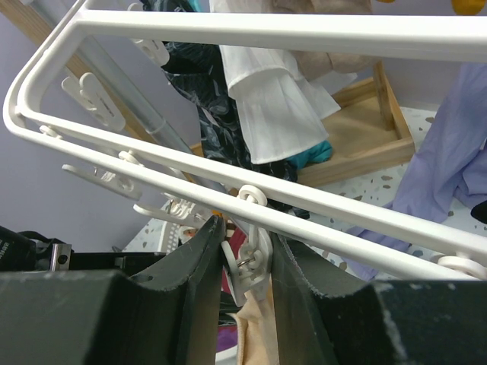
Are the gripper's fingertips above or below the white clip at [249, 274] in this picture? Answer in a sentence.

The gripper's fingertips appear above the white clip at [249, 274] in the picture.

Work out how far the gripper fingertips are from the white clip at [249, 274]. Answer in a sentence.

The gap between the jaw tips and the white clip at [249, 274] is about 1.1 inches.

